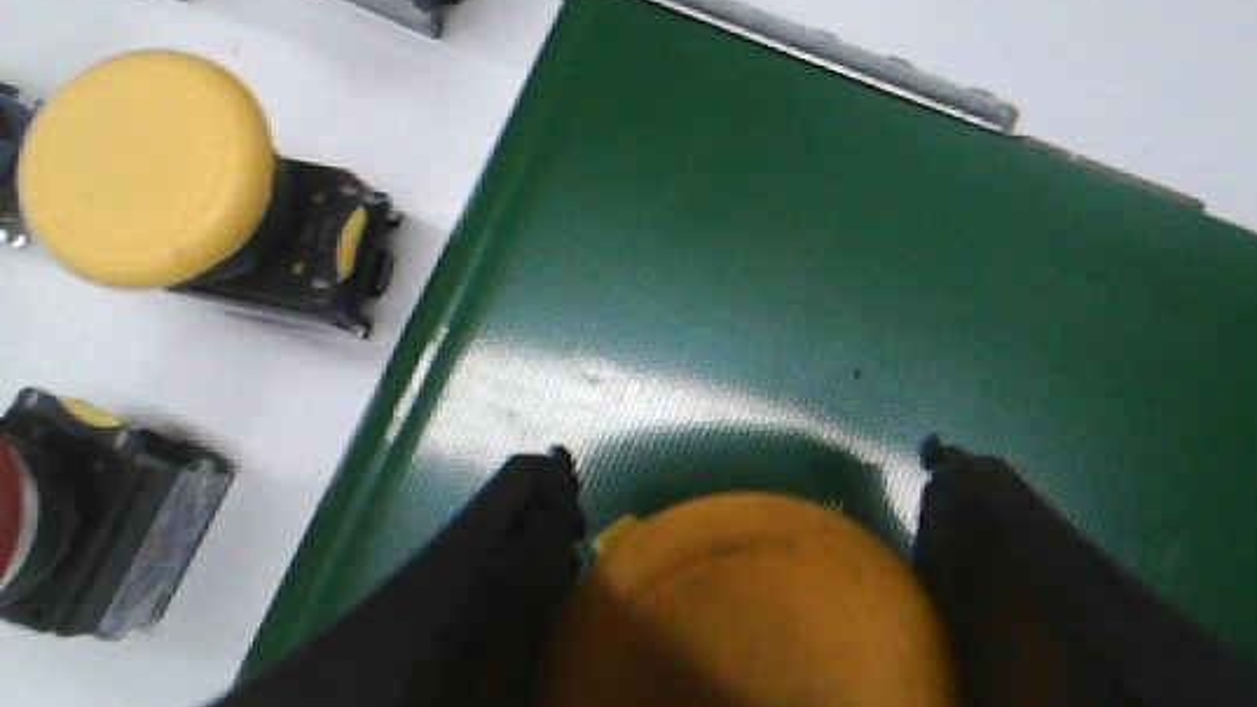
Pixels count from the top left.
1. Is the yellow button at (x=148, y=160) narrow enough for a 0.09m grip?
Yes
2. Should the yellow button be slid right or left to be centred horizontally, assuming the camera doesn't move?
right
